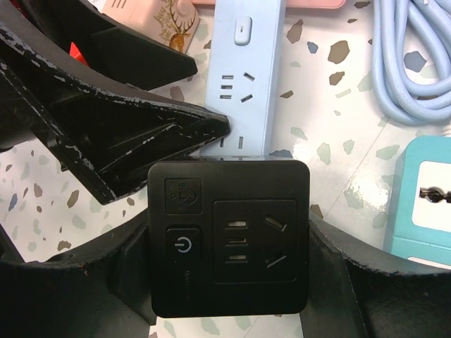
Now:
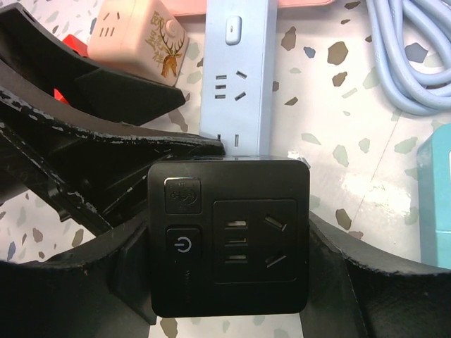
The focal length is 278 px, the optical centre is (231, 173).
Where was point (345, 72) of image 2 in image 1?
[343, 72]
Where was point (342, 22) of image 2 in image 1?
[348, 21]
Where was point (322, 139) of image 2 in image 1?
[309, 135]
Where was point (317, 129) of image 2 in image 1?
[306, 125]
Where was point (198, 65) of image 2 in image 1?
[205, 47]
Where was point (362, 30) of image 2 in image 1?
[367, 31]
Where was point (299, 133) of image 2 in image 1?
[289, 126]
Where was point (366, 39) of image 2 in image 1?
[369, 41]
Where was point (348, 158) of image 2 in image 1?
[331, 156]
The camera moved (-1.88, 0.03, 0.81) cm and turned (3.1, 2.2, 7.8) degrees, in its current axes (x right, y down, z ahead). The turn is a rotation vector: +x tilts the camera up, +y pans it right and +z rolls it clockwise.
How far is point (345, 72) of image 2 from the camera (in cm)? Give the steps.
Match in image 1: (343, 72)
Lens distortion: small
Corrected for the turn = (343, 72) rotated by (-3.1, -2.2, -7.8) degrees = (316, 77)
Disparity in x = 316 − 345 = -29 px
Pixels from centre = 316 − 231 = 85 px
Depth = (focal length × move right − pixels from centre × move ahead) / disparity = (278 × (-1.88) − 85 × 0.81) / (-29) = (-522.64 − 68.85) / (-29) = -591.49 / (-29) = 20.4 cm
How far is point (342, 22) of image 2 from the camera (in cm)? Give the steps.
Match in image 1: (348, 21)
Lens distortion: small
Corrected for the turn = (348, 21) rotated by (-3.1, -2.2, -7.8) degrees = (313, 29)
Disparity in x = 313 − 342 = -29 px
Pixels from centre = 313 − 231 = 82 px
Depth = (focal length × move right − pixels from centre × move ahead) / disparity = (278 × (-1.88) − 82 × 0.81) / (-29) = (-522.64 − 66.42) / (-29) = -589.06 / (-29) = 20.3 cm
